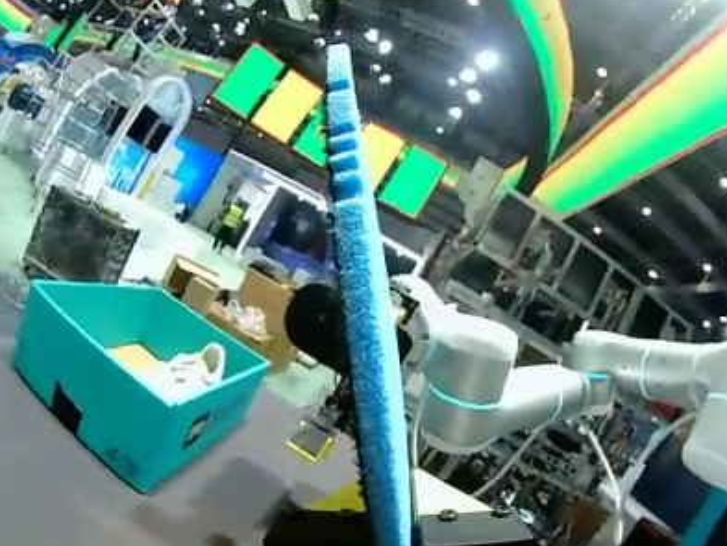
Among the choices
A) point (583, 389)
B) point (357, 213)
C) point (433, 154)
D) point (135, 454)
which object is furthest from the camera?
point (433, 154)

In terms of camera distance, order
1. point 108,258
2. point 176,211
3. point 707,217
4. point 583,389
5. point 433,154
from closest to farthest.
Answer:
point 583,389 < point 108,258 < point 707,217 < point 176,211 < point 433,154

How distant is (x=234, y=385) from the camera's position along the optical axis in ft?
1.847

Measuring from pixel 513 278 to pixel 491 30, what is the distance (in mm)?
4026

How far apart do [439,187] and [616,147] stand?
3569mm

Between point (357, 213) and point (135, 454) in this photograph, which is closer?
point (357, 213)

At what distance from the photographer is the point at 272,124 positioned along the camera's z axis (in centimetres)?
683.4

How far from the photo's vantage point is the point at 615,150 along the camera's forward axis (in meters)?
4.073

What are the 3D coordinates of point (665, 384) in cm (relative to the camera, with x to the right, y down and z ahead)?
(41.7, 14.2, 41.0)

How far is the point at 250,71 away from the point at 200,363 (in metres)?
7.574

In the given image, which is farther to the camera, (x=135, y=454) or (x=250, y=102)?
(x=250, y=102)

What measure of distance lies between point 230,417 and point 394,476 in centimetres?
64.6

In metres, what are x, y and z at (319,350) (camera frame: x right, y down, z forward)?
(-0.040, 0.067, 0.337)

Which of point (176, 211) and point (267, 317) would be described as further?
point (176, 211)

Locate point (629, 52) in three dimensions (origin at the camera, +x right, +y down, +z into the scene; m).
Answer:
(3.225, -3.044, 3.601)

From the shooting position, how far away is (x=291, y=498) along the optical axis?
21.66 inches

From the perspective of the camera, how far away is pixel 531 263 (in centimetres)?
228.6

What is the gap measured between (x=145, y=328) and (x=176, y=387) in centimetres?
31.5

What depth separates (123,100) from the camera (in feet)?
15.569

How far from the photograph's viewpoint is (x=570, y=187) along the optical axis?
5.224m

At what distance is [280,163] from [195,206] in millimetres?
1727

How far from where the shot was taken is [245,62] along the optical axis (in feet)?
21.605

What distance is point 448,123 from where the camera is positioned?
6858 millimetres
